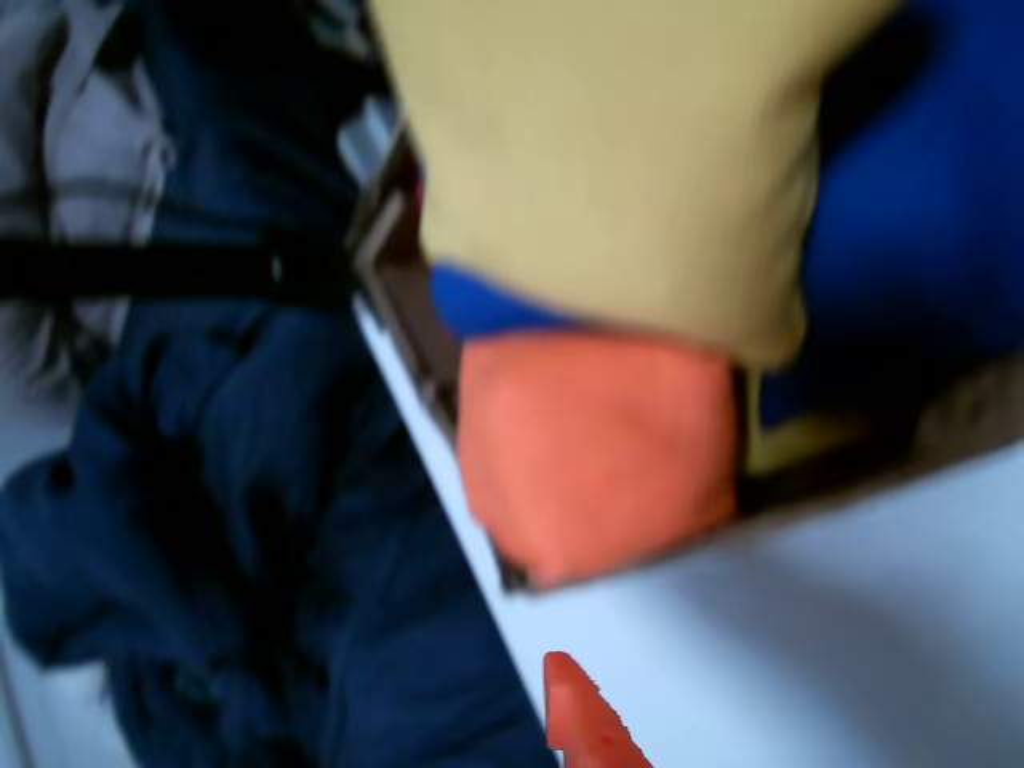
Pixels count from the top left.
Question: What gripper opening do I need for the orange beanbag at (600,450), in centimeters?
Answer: 6.8 centimeters

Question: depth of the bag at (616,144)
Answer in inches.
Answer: 3.4 inches

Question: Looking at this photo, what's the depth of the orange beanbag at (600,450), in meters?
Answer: 0.119 meters

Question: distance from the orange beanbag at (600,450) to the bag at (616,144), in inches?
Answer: 2.4 inches

